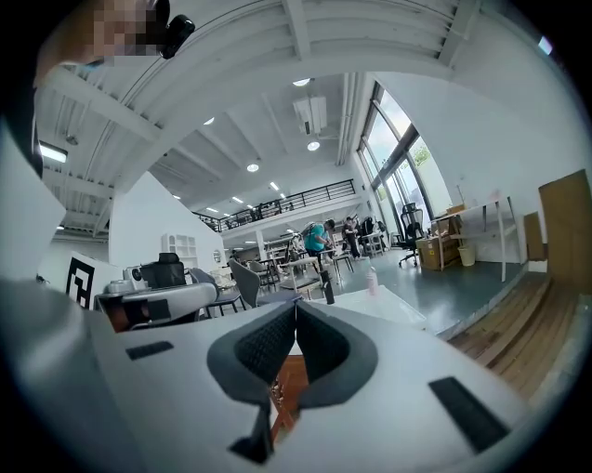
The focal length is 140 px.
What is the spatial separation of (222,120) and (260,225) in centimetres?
470.9

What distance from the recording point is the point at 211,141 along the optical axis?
4489 mm

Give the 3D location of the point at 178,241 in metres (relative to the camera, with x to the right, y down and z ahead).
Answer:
(-3.187, 0.136, 3.174)

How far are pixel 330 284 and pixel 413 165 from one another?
361.0cm

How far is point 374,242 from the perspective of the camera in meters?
4.441

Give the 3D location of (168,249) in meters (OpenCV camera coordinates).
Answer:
(-3.179, 0.336, 2.793)

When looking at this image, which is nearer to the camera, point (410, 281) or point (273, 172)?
point (410, 281)

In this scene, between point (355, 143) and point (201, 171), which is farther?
point (201, 171)

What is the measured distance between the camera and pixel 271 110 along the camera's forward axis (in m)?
3.805

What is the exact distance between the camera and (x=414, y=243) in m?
2.131

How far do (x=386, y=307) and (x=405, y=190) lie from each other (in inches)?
159.21

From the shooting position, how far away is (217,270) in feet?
14.259

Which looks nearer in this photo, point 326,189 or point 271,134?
point 271,134

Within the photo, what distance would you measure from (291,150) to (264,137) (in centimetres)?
141.7

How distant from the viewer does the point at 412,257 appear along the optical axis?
8.653 ft

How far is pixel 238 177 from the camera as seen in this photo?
22.334 feet

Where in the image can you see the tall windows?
(399, 165)

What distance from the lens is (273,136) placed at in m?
5.166
